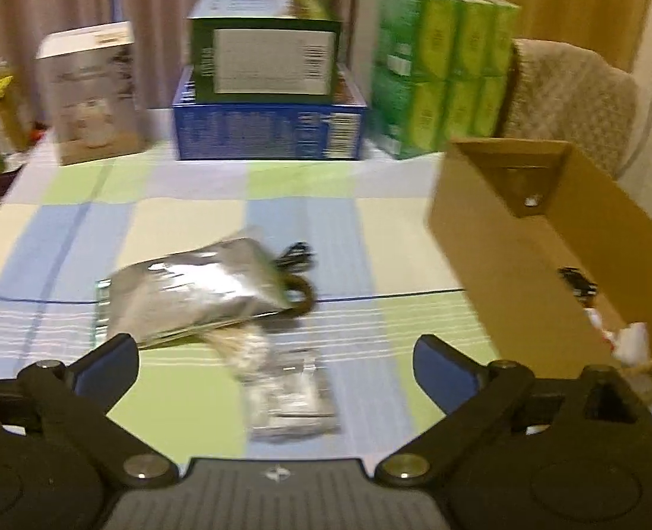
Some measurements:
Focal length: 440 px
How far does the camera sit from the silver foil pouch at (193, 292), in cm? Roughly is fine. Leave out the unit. 39
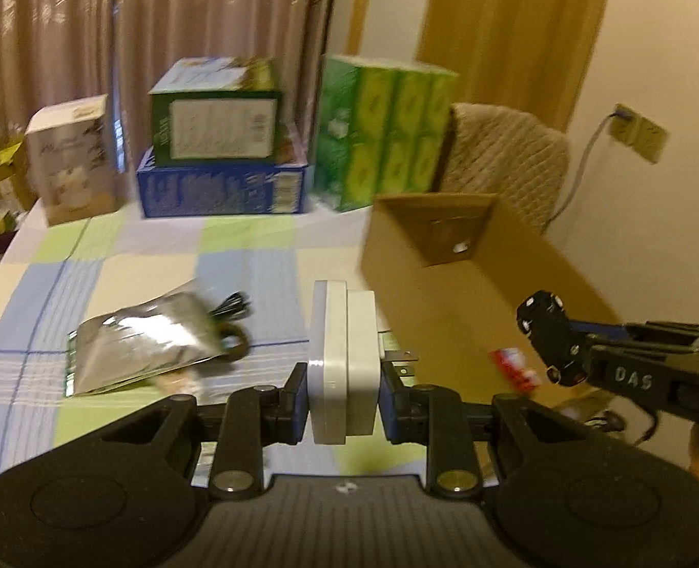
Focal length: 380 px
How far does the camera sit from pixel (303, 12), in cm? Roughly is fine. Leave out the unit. 116
